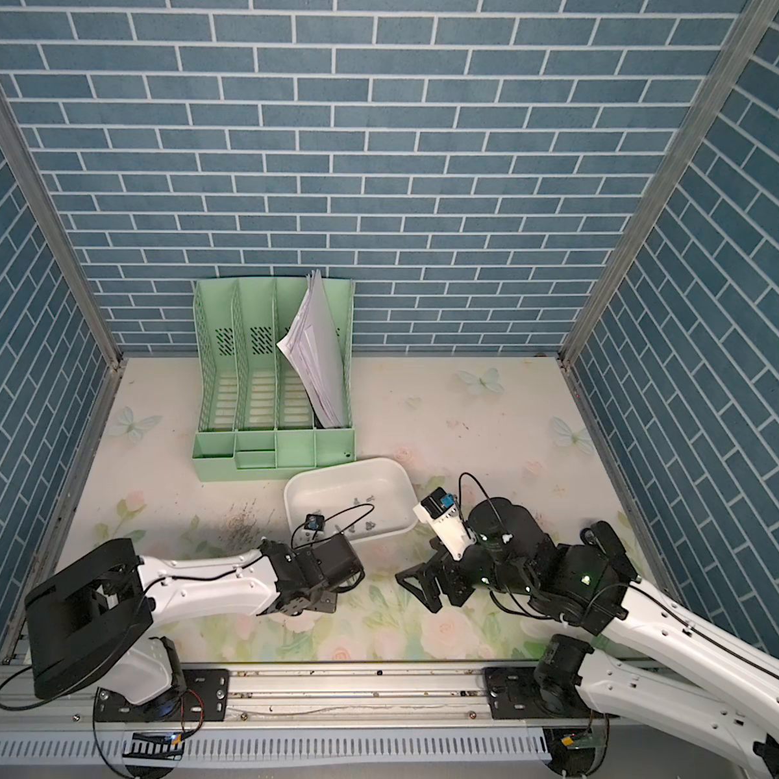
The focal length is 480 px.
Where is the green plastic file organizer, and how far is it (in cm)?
(254, 417), 110.4 cm
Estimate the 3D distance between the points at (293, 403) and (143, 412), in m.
0.349
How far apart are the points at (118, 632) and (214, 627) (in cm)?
44.1
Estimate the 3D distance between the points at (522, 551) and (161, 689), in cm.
48.5
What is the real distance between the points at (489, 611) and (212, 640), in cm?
48.0
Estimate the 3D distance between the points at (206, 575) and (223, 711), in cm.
36.3
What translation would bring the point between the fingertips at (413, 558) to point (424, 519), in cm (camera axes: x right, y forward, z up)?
0.2, -6.9, 7.8
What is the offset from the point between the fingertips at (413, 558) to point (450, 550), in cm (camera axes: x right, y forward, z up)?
3.2, -9.2, 4.2
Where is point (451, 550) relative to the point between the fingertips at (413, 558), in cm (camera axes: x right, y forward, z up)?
3.4, -9.2, 4.2
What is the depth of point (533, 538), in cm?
55.6
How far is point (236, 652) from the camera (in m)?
0.795
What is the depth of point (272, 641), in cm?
80.7
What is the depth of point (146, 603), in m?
0.441
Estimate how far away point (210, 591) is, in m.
0.507
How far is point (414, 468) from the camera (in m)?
1.024
